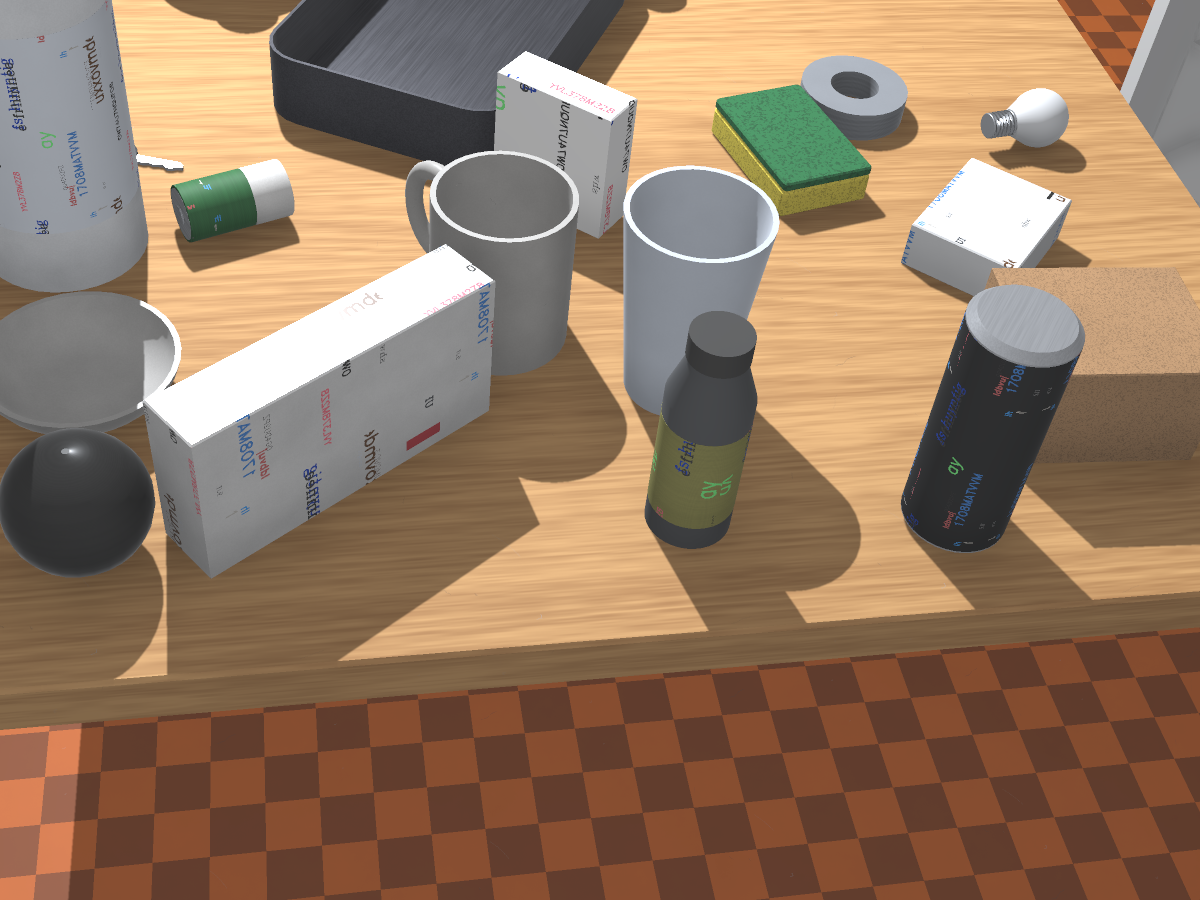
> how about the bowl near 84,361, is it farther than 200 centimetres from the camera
no
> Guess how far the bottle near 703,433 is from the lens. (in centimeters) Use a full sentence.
In camera coordinates, the bottle near 703,433 has a depth of 68.6 centimetres.
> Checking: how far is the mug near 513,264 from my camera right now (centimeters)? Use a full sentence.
In this image, the depth of the mug near 513,264 is roughly 76.1 centimetres.
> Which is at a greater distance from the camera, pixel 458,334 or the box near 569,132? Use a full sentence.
Given pixel 458,334 and the box near 569,132, the farther one from the lens is the box near 569,132.
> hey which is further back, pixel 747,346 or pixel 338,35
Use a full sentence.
Comparing how far pixel 747,346 and pixel 338,35 are from the camera, the farther is pixel 338,35.
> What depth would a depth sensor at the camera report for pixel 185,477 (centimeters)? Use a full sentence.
The depth of pixel 185,477 is 66.4 centimetres.
